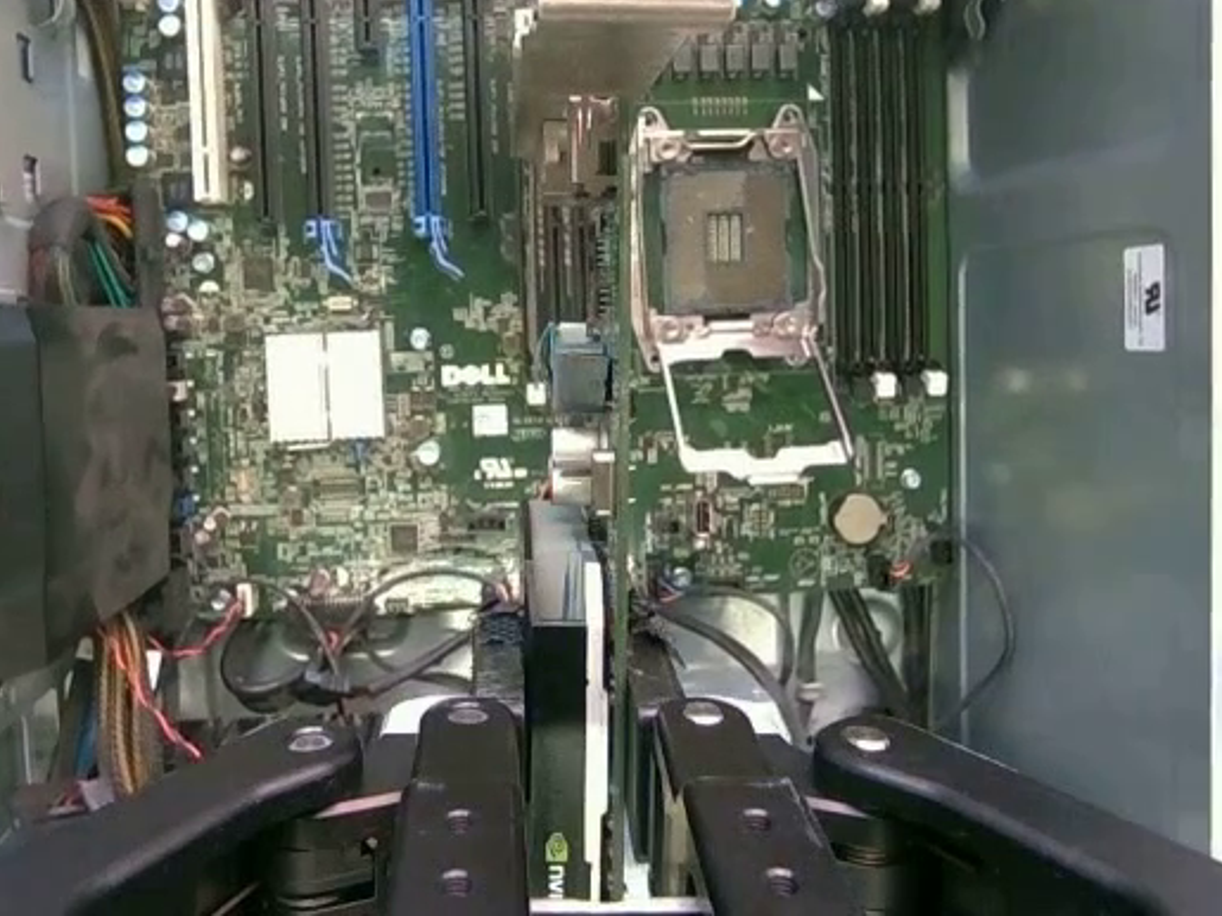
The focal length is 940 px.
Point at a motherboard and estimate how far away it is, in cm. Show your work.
Location: (658, 312)
Edge pixels: (162, 229), (943, 198)
Apparent size = sqrt((943 - 162)**2 + (229 - 198)**2) = 782 px
Real size ~ 30.4 cm
Depth = focal length * real size / apparent size = 940 * 30.4 / 782 = 36.5 cm
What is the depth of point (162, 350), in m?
0.334
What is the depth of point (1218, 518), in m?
0.229
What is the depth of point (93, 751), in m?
0.309
